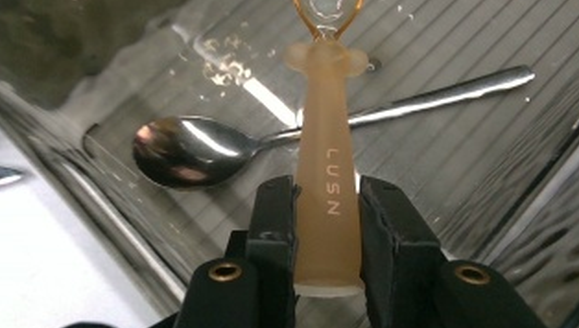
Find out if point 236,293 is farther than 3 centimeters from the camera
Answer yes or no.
yes
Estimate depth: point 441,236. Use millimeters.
170 millimeters
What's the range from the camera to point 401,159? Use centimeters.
18.3 centimeters
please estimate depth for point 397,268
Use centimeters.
6.9 centimeters
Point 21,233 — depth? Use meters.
0.177 meters
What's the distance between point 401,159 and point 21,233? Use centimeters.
17.4 centimeters
